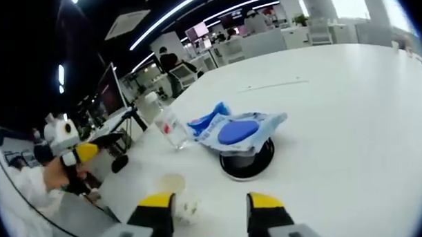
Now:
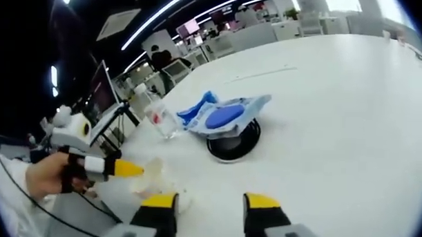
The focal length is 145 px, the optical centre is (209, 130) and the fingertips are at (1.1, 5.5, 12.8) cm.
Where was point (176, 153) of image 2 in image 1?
[187, 165]
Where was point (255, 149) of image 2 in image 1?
[269, 168]
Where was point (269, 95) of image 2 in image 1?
[284, 114]
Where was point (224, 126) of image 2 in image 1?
[239, 143]
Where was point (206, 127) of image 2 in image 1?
[219, 142]
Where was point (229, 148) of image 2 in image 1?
[243, 165]
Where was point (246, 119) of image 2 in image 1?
[262, 138]
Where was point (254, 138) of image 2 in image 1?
[268, 157]
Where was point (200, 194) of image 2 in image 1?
[212, 210]
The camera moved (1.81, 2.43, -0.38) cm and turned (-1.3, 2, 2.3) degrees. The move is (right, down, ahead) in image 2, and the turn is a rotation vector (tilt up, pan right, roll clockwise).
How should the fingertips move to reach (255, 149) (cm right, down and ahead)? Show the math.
In image 1: (269, 168)
Lens distortion: too large to triangulate
Depth by eye ≈ 24.5 cm
Right of the camera ≈ 8.2 cm
Down from the camera ≈ 3.4 cm
Offset = (right, down, depth) - fingertips = (8.2, 3.4, 24.5) - (1.1, 5.5, 12.8) = (7.1, -2.1, 11.7) cm
Between the fingers? no
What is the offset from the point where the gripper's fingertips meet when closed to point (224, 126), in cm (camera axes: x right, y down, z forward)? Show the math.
In image 1: (239, 143)
Lens distortion: small
Without the rotation = (239, 143) rotated by (1.3, -2, -2.3) degrees = (234, 139)
Shift in y = 139 - 126 = 13 px
Pixels from centre = 139 - 130 = 9 px
Depth = (focal length · move down - pixels from centre · move ahead) / shift = (145 · 2.43 - 9 · (-0.38)) / 13 = (352.35 - (-3.42)) / 13 = 355.77 / 13 = 27.4 cm
Right of the camera = (x - centre x) · depth / focal length = (224 - 209) · 27.4 / 145 = 2.8 cm
Down from the camera = (y - centre y) · depth / focal length = (126 - 130) · 27.4 / 145 = -0.8 cm
Offset = (right, down, depth) - fingertips = (2.8, -0.8, 27.4) - (1.1, 5.5, 12.8) = (1.7, -6.3, 14.6) cm
Between the fingers? no
